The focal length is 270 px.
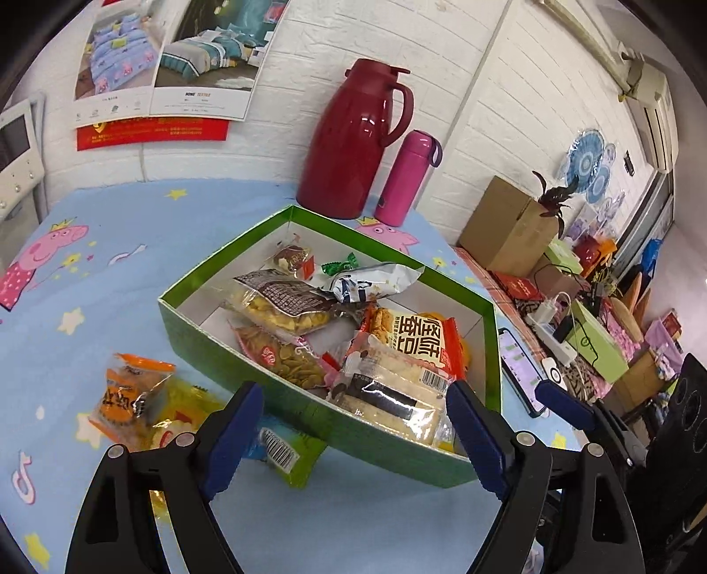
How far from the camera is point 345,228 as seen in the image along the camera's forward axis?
1.021 ft

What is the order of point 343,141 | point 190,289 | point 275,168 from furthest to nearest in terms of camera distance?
point 275,168
point 343,141
point 190,289

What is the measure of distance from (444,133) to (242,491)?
0.727m

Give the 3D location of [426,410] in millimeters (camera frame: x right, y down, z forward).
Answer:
(51, 71, 178)

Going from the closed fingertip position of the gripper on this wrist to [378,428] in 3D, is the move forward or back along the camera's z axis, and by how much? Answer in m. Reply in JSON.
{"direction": "forward", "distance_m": 0.022}

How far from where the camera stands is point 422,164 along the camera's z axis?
1.410ft

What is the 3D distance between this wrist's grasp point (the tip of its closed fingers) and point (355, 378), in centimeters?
5.3

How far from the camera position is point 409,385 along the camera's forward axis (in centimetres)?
18.4

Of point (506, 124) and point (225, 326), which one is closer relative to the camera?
point (225, 326)

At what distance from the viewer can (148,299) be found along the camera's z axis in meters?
0.231

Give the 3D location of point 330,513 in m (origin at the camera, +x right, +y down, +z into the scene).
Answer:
(-0.018, 0.151, 0.161)

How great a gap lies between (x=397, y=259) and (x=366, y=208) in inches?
11.20

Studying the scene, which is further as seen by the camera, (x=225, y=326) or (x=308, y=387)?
(x=225, y=326)

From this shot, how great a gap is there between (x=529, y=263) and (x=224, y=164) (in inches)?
35.35

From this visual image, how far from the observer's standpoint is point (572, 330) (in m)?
0.544

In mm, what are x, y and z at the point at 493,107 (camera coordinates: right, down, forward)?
(350, -511, 474)

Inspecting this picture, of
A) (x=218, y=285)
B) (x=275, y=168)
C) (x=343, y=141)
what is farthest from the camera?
(x=275, y=168)

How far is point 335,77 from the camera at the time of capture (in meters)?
0.374

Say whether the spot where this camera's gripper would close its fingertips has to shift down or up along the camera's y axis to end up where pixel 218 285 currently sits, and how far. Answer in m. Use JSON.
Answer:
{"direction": "up", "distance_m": 0.060}

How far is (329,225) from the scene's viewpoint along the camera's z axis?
313mm

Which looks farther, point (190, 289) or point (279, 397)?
point (190, 289)

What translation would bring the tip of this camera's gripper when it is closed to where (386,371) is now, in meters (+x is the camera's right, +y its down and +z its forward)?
(0.022, 0.007, 0.054)

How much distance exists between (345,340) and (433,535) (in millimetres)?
212

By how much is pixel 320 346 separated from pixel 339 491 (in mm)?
138

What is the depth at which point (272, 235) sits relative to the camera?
29.9cm

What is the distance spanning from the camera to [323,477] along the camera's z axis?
181mm

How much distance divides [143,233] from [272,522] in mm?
388
